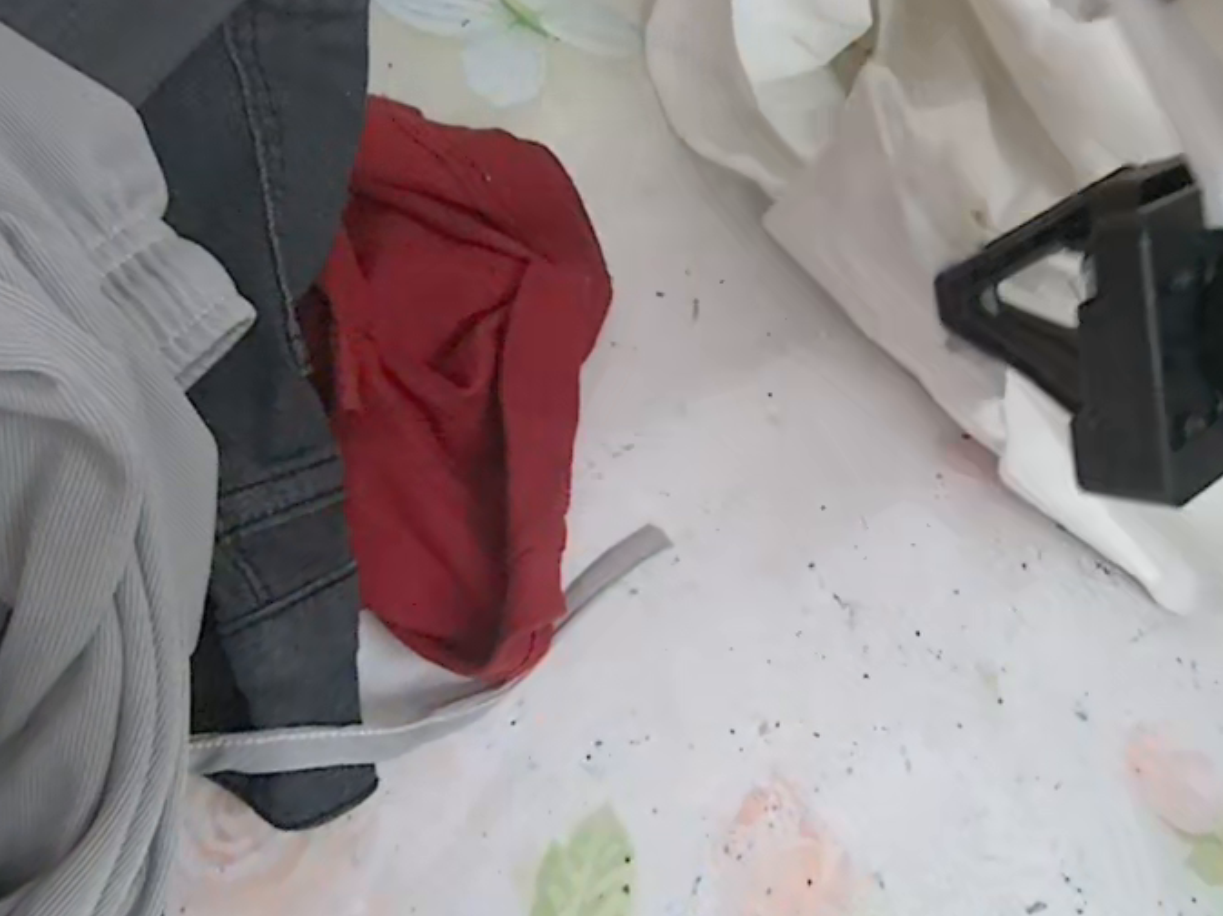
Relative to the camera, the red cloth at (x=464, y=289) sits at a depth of 39.4cm.
